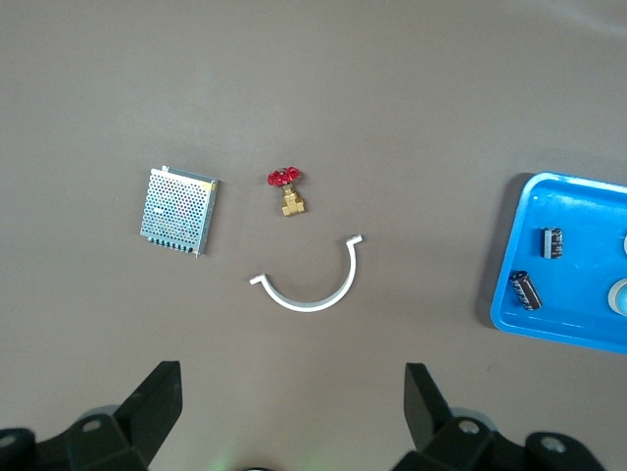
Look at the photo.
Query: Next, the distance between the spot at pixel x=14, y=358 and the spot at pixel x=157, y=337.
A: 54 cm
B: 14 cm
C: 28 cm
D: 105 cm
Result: C
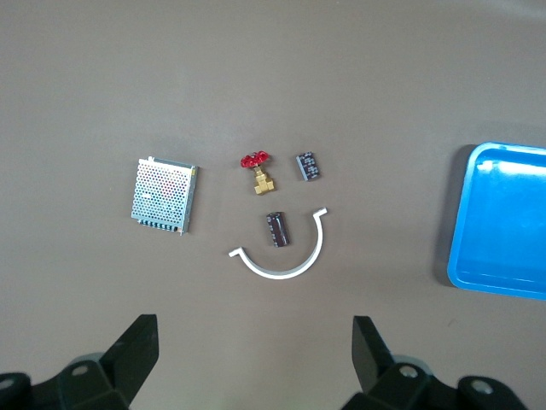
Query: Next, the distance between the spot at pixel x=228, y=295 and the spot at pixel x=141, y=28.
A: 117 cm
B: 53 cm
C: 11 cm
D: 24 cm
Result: B
